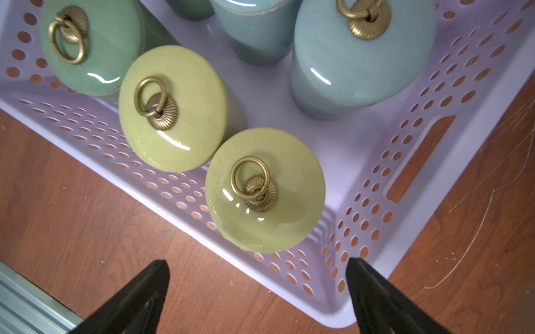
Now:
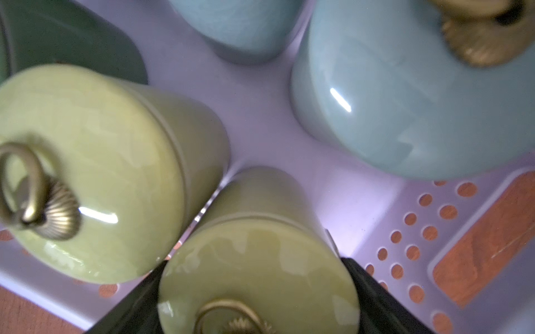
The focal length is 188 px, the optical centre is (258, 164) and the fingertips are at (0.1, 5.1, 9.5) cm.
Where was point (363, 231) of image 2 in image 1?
[346, 187]
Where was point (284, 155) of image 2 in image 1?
[286, 126]
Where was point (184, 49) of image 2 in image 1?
[219, 56]
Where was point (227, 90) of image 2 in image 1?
[247, 82]
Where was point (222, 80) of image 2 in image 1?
[244, 76]
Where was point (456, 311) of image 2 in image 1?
[395, 206]
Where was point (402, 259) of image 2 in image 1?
[369, 194]
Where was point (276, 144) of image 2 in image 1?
[281, 119]
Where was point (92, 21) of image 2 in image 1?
[164, 31]
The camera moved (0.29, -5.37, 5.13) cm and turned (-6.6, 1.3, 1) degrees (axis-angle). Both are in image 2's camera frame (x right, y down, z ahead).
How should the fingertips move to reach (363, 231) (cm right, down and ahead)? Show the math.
Same point in image 1: (346, 187)
Lens distortion: small
Corrected for the turn = (346, 187) rotated by (6.6, -1.3, -1) degrees = (340, 164)
Disparity in y = 164 − 231 = -67 px
Pixels from centre = 164 − 164 = 0 px
Depth = (focal length × move down − pixels from centre × move ahead) ÷ disparity = (188 × (-5.37) − 0 × 5.13) ÷ (-67) = (-1009.56 − 0) ÷ (-67) = -1009.56 ÷ (-67) = 15.1 cm
Right of the camera ≈ 8.5 cm
Down from the camera ≈ 5.1 cm
Offset = (right, down, depth) − fingertips = (8.5, 5.1, 15.1) − (0.1, 5.1, 9.5) = (8.4, 0.0, 5.6) cm
Between the fingers? no
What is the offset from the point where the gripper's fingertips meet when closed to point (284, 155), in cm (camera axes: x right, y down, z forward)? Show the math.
Same point in image 1: (286, 126)
Lens distortion: small
Corrected for the turn = (286, 126) rotated by (6.6, -1.3, -1) degrees = (282, 103)
Disparity in y = 103 − 155 = -52 px
Pixels from centre = 103 − 164 = -61 px
Depth = (focal length × move down − pixels from centre × move ahead) ÷ disparity = (188 × (-5.37) − (-61) × 5.13) ÷ (-52) = (-1009.56 − (-312.93)) ÷ (-52) = -696.63 ÷ (-52) = 13.4 cm
Right of the camera = (x − centre x) × depth ÷ focal length = (284 − 258) × 13.4 ÷ 188 = 1.9 cm
Down from the camera = (y − centre y) × depth ÷ focal length = (155 − 164) × 13.4 ÷ 188 = -0.6 cm
Offset = (right, down, depth) − fingertips = (1.9, -0.6, 13.4) − (0.1, 5.1, 9.5) = (1.8, -5.7, 3.9) cm
Between the fingers? no
